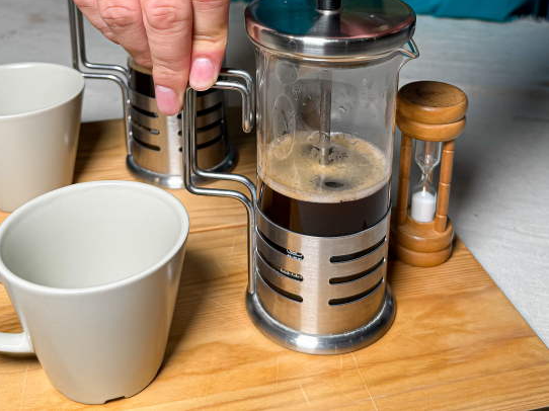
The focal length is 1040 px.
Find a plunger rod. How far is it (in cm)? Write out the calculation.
Location: (324, 122)
Edge pixels: (323, 165), (325, 80)
Size in the image = sqrt((325 - 323)^2 + (165 - 80)^2) = 85 px
Actual size ≈ 4.0 cm
Distance = focal length * actual size / size in the image = 1040 * 4.0 / 85 = 48.9 cm
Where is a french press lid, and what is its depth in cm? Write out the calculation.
Location: (328, 20)
Edge pixels: (245, 16), (415, 24)
Size in the image = sqrt((415 - 245)^2 + (24 - 16)^2) = 170 px
Actual size ≈ 7.3 cm
Distance = focal length * actual size / size in the image = 1040 * 7.3 / 170 = 44.7 cm
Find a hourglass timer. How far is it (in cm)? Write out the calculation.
Location: (430, 149)
Edge pixels: (418, 266), (433, 82)
Size in the image = sqrt((433 - 418)^2 + (266 - 82)^2) = 185 px
Actual size ≈ 9.8 cm
Distance = focal length * actual size / size in the image = 1040 * 9.8 / 185 = 55.1 cm
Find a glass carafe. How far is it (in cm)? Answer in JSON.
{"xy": [316, 161], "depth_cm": 48.3}
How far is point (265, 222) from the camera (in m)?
0.491
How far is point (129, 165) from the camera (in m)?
0.673
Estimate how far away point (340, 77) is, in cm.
49.9
